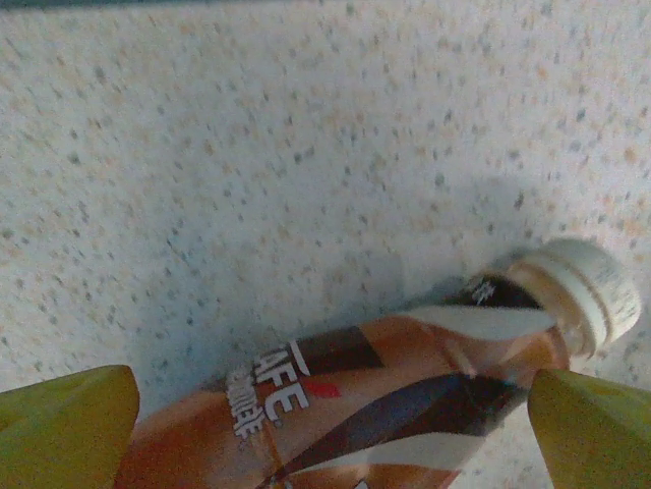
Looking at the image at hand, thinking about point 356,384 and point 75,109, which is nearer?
point 356,384

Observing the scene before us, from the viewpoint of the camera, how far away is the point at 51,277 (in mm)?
151

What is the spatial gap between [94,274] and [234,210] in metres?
0.059

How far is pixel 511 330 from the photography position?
105 mm

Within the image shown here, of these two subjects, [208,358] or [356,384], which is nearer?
[356,384]

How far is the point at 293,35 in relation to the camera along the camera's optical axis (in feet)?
0.496

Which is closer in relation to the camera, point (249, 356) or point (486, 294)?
point (486, 294)

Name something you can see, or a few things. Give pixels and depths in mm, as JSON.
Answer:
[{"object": "table", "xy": [306, 153], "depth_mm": 146}, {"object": "brown bottle", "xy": [407, 368], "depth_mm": 97}]

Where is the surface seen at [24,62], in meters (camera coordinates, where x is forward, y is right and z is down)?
(0.161, -0.124, -0.074)

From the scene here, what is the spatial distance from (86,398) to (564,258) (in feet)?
0.411

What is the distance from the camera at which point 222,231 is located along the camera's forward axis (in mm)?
146

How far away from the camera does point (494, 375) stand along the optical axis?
0.099 meters

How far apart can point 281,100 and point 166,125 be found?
0.046 m

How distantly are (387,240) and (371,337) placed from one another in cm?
4.3

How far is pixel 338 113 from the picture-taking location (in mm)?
146

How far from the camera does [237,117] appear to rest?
15.0 cm

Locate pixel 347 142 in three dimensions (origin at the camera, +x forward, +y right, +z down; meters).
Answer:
(0.145, 0.008, -0.037)

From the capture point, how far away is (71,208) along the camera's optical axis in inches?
6.01
